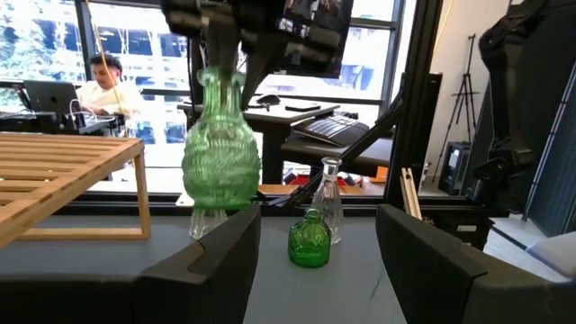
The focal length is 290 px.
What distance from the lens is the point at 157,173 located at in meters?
3.099

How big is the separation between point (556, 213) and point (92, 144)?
10.435 feet

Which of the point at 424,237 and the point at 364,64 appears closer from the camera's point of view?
the point at 424,237

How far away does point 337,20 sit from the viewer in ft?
3.767

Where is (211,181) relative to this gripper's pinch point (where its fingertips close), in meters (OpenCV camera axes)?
(-0.080, -0.005, 0.148)

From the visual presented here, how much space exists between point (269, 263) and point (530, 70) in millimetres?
2978

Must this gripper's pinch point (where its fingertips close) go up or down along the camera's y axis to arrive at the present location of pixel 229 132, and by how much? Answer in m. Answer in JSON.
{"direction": "up", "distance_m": 0.048}

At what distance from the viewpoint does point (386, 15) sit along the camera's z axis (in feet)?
10.164

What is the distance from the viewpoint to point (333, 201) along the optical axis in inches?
19.52

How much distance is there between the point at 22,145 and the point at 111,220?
0.668 feet

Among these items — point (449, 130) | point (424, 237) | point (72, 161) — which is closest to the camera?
point (424, 237)

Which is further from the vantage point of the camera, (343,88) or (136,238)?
(343,88)

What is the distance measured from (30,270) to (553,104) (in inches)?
130.21

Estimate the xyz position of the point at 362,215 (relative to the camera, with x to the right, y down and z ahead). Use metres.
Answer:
(0.151, 0.107, 0.616)

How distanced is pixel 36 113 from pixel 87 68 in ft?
4.602

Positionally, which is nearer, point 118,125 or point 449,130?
point 118,125

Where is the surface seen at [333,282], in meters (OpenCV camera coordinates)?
(0.061, 0.166, 0.412)

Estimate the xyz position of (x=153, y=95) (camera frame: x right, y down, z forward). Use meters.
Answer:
(-1.410, -0.712, 2.981)

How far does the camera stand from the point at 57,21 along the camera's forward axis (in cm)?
262.7

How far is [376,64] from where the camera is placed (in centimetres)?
324.9

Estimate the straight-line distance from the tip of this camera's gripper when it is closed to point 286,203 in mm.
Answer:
485

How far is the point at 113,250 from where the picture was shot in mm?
445

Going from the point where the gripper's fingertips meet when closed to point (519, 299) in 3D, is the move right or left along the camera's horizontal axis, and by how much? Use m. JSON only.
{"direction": "right", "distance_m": 0.027}

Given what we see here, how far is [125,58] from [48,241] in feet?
9.436

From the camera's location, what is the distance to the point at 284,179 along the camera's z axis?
1007 millimetres

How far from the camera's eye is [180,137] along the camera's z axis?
3180 millimetres

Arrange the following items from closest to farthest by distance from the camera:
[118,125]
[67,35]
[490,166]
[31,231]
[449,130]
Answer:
[31,231]
[490,166]
[118,125]
[67,35]
[449,130]
